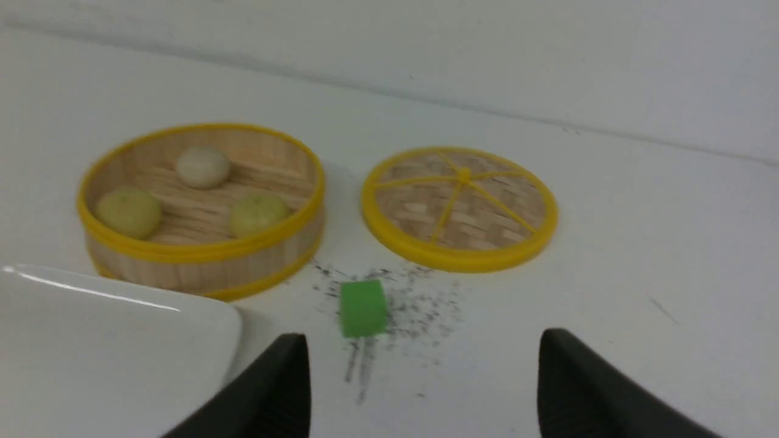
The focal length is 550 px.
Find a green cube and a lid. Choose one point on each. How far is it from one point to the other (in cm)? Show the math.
Green cube: pixel (363, 303), depth ≈ 45.5 cm
Lid: pixel (461, 210), depth ≈ 57.1 cm
Offset in the image plane ≈ 12.3 cm
Depth offset = 57.1 − 45.5 = 11.6 cm
Distance = √(offset in the image plane² + depth offset²) = √(12.3² + 11.6²) = 16.9 cm
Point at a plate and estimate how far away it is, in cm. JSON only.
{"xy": [117, 347], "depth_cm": 43.7}
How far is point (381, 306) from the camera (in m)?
0.46
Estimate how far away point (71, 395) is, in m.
0.40
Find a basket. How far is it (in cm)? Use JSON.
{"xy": [190, 260], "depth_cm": 45.3}
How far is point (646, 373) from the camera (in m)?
0.46
